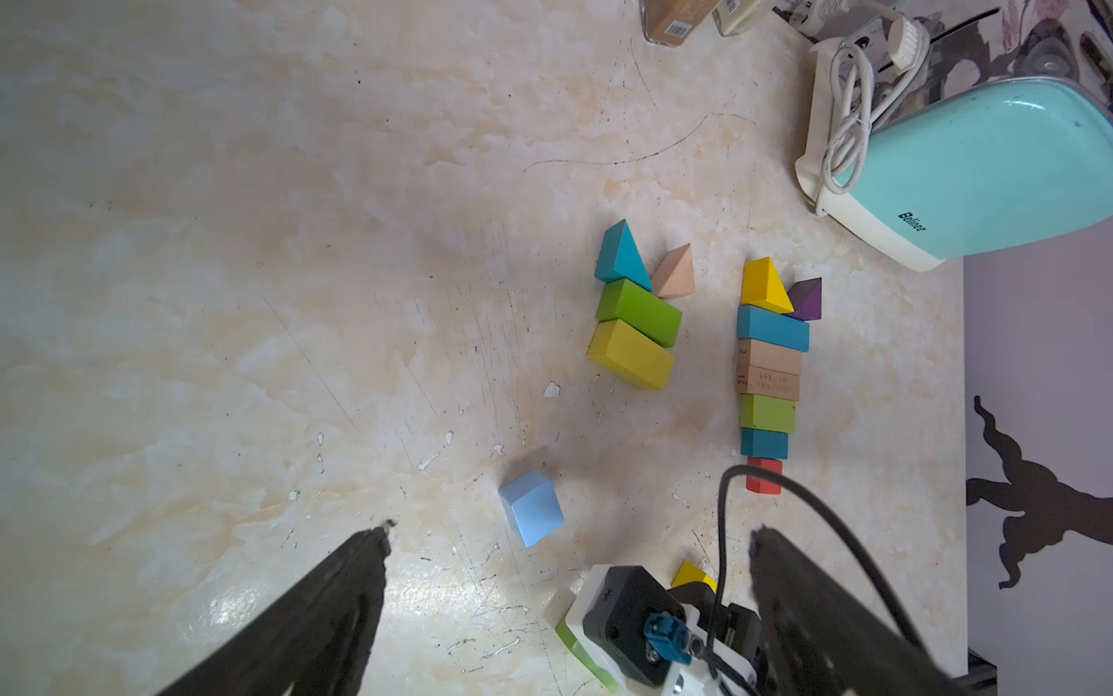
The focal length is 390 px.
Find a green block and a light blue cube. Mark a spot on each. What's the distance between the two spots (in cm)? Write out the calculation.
Green block: at (632, 305), depth ≈ 29.6 cm
Light blue cube: at (531, 503), depth ≈ 25.1 cm
Offset in the image plane ≈ 14.3 cm
Depth offset = 29.6 - 25.1 = 4.5 cm
Distance = √(offset in the image plane² + depth offset²) = √(14.3² + 4.5²) = 15.0 cm
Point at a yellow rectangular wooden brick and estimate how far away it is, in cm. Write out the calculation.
Position in the image: (620, 349)
Opposite edges: (595, 332), (667, 379)
Span in pixels = √((667 - 595)² + (379 - 332)²) = 86 px
Physical span ≈ 6.7 cm
Depth = focal length × physical span / span in pixels = 390 × 6.7 / 86 = 30.4 cm
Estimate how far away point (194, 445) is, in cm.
20.5
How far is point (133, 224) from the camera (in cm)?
20.1
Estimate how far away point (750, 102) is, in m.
0.42
